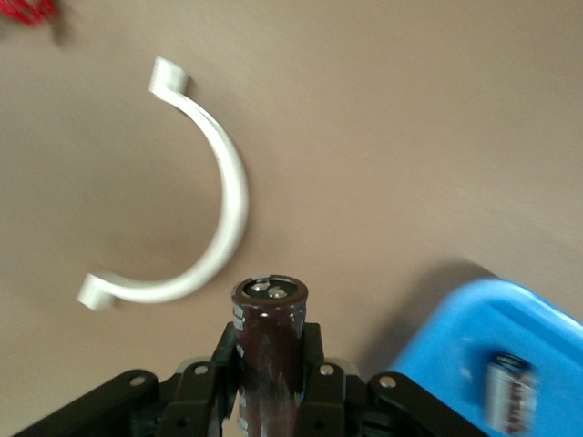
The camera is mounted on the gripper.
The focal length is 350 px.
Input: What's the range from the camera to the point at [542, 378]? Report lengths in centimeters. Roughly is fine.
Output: The camera is 26 cm from the point at [542, 378].
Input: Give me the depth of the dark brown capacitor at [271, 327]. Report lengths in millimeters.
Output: The camera is 125 mm from the dark brown capacitor at [271, 327].
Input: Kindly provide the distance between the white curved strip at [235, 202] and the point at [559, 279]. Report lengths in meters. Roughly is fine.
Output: roughly 0.24 m
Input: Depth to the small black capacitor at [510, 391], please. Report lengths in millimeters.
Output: It's 236 mm away.
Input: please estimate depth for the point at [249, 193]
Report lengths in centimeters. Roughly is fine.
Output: Close to 27 cm.
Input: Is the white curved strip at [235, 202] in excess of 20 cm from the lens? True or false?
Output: true
